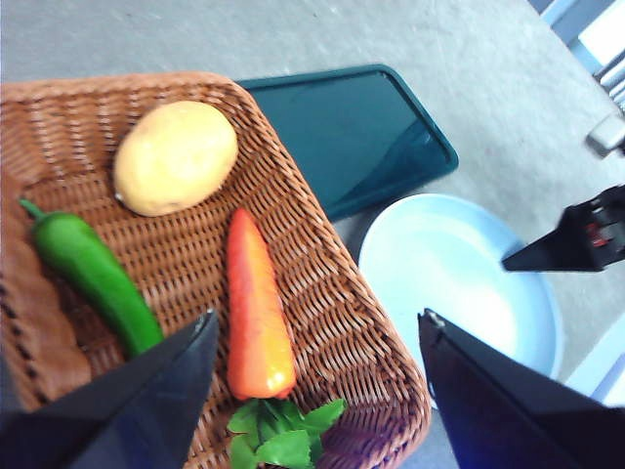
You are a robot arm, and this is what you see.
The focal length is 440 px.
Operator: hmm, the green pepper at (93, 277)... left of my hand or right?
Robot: left
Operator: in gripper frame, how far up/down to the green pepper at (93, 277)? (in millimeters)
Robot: 38 millimeters down
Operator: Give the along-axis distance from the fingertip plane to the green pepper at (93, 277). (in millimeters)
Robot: approximately 111 millimeters
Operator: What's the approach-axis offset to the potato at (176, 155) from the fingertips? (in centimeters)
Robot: approximately 16.3 centimeters
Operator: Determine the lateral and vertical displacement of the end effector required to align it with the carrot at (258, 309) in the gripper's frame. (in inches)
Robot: 1.5 inches left, 2.7 inches down
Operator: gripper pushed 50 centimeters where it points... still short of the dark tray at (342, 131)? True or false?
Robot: false
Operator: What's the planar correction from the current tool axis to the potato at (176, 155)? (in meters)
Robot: 0.090 meters left, 0.021 meters up
